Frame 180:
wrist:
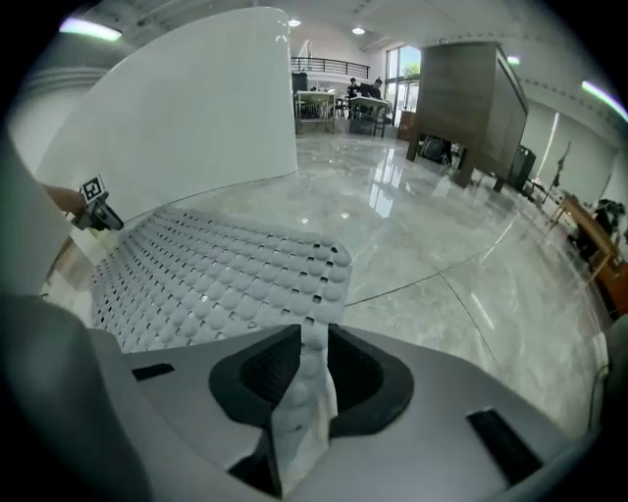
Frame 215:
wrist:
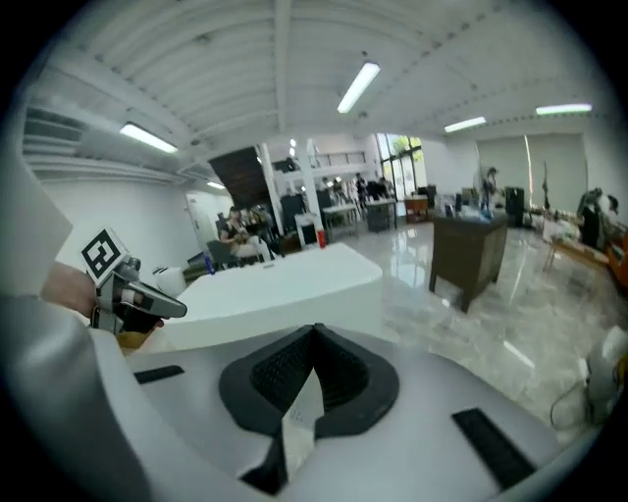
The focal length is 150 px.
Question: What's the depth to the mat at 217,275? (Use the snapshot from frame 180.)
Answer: approximately 19.3 cm

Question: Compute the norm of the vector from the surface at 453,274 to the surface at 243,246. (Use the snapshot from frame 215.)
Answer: approximately 269.8 cm

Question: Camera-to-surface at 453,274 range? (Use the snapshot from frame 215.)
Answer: approximately 97.9 cm

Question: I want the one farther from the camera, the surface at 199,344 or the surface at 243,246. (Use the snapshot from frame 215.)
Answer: the surface at 243,246

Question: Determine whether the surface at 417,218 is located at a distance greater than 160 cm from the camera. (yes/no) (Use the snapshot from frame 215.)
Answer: yes

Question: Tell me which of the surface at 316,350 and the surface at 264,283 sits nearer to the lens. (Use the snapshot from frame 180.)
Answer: the surface at 316,350

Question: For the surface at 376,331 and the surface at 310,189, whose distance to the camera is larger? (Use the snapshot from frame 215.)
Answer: the surface at 310,189

